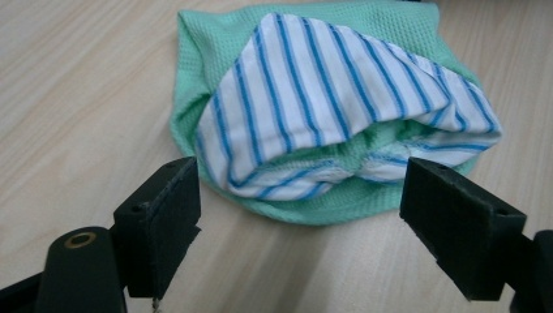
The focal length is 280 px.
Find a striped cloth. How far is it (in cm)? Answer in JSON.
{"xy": [320, 81], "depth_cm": 13.1}
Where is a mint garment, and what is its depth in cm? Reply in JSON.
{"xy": [398, 22], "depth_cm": 16.6}
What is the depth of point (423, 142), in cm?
13.9
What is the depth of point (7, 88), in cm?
15.2
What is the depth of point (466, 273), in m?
0.070
